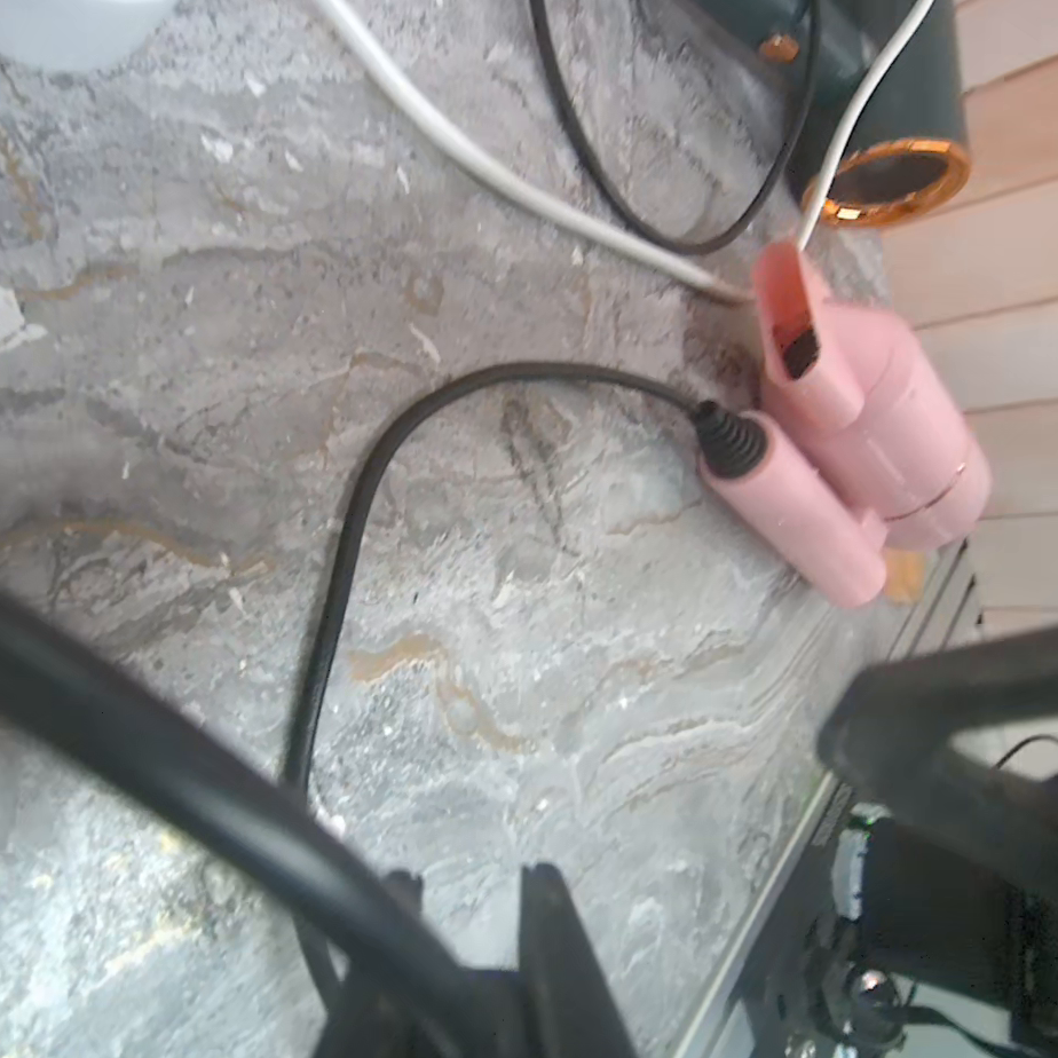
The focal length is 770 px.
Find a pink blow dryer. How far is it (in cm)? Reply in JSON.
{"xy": [853, 465], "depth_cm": 32.1}
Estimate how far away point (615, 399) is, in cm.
26.7
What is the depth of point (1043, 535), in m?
0.553
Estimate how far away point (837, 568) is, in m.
0.334
